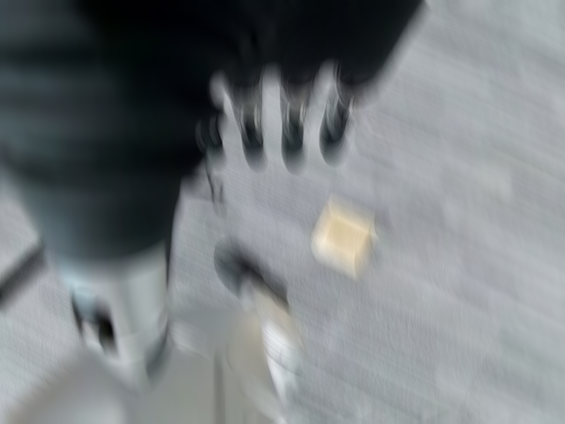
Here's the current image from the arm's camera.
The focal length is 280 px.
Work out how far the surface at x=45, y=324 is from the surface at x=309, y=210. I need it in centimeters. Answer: Roughly 62.1 cm.
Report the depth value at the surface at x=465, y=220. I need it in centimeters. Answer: Roughly 60.2 cm.
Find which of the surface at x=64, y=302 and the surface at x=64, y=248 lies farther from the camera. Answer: The surface at x=64, y=302.
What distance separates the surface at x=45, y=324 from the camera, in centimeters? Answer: Roughly 60.4 cm.
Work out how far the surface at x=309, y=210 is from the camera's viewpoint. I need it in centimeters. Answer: Roughly 60.7 cm.
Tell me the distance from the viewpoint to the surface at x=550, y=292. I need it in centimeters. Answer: Roughly 58.6 cm.
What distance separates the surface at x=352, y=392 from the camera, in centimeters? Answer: Roughly 59.3 cm.
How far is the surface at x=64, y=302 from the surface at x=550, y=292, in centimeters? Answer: Roughly 103.3 cm.
